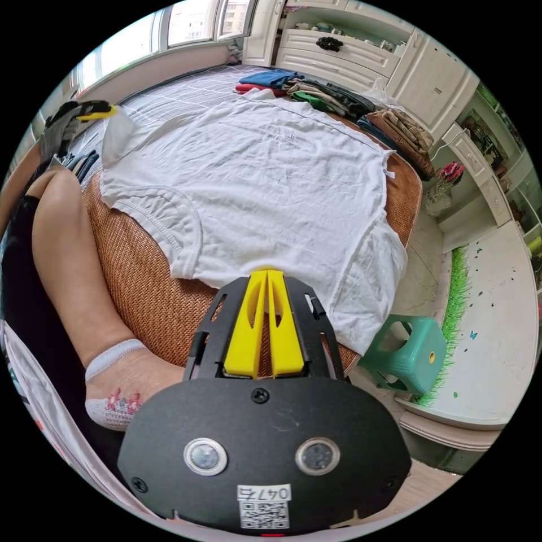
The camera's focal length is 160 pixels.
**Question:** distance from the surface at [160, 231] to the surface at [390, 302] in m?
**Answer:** Approximately 0.337 meters.

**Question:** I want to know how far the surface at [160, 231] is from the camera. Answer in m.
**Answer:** Approximately 0.169 meters.

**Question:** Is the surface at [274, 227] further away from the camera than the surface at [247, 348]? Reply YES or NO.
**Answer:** YES.

